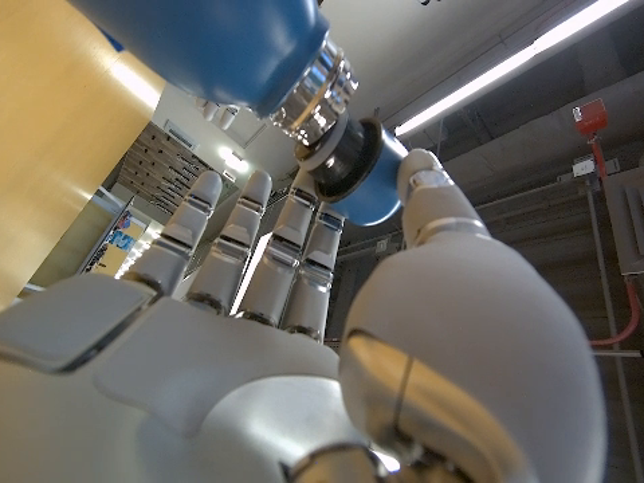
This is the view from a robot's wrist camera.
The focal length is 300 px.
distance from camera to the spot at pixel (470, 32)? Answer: It's 3.283 metres away.
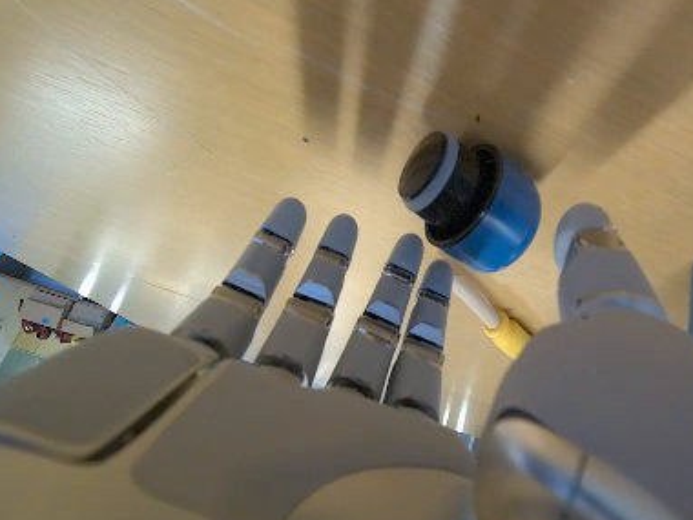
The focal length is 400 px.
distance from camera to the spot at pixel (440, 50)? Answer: It's 0.133 metres away.
